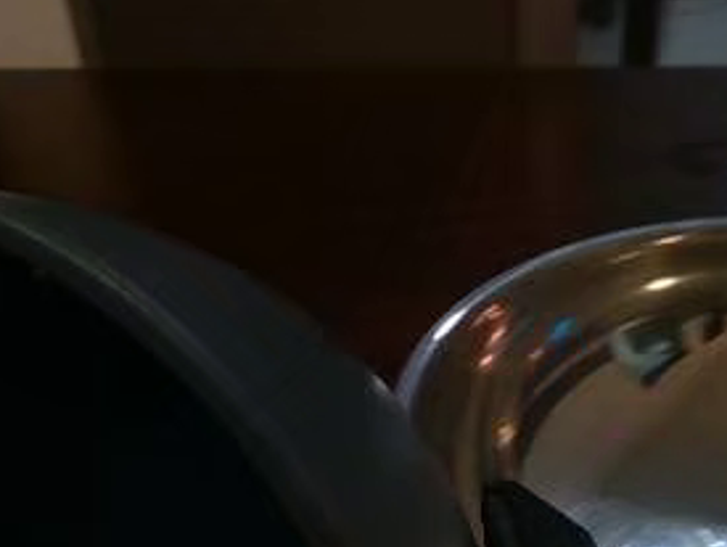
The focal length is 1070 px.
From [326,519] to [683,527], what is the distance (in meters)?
0.201

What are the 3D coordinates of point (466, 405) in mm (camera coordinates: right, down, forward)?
(23, 29, 236)

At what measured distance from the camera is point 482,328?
0.251 meters

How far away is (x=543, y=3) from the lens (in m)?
0.975

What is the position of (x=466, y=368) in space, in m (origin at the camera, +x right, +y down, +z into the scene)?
(0.023, 0.022, 0.243)

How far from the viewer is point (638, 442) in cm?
26.0

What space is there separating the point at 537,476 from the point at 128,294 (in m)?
0.187

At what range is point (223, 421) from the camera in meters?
0.064

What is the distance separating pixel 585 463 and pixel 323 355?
0.598ft

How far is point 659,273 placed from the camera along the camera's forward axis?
27.8 centimetres

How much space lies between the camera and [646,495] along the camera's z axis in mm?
249

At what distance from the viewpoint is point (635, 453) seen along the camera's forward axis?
258 mm

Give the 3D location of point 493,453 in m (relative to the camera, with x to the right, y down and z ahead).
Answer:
(0.028, 0.040, 0.233)

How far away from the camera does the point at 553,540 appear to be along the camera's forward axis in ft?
0.282

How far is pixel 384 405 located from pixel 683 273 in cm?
21.1

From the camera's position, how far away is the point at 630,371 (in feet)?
0.879

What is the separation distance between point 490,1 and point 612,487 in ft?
2.611
